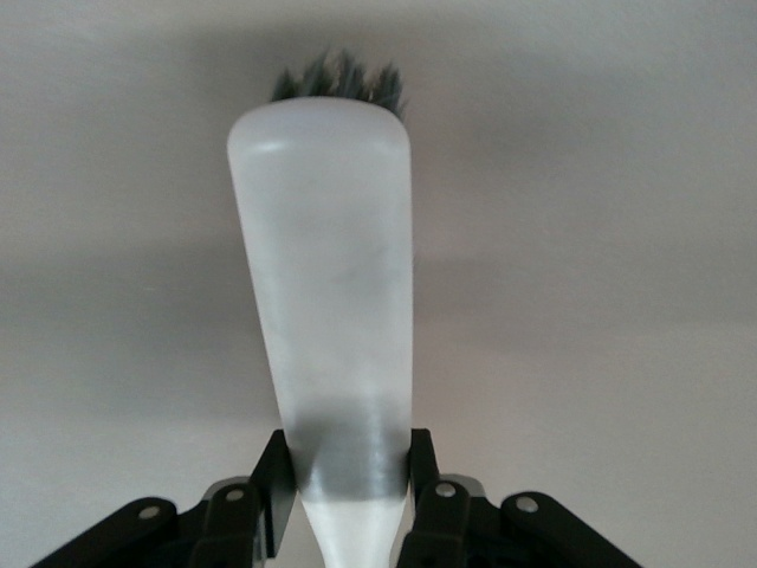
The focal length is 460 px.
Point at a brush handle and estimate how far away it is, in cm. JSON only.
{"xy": [319, 165], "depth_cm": 10.7}
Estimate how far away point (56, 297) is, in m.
0.208
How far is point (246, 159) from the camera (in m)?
0.106
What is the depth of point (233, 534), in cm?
9.6
